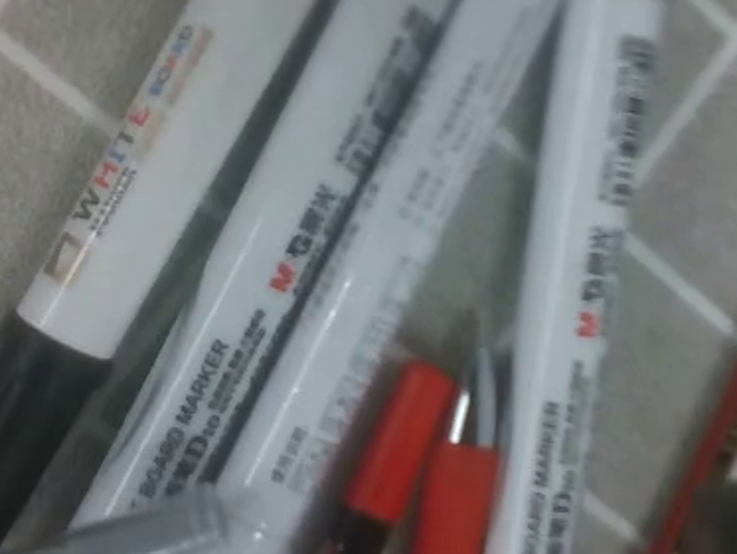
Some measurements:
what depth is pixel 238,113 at About 19 cm from the camera.
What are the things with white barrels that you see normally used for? Writing on whiteboards
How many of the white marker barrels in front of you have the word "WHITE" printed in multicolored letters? Just one marker has that multicolored word.
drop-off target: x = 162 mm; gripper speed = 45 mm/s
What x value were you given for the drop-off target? The drop-off target's x value is 162 mm.
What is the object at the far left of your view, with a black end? A whiteboard marker
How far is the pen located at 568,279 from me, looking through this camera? Estimated at 19 cm.
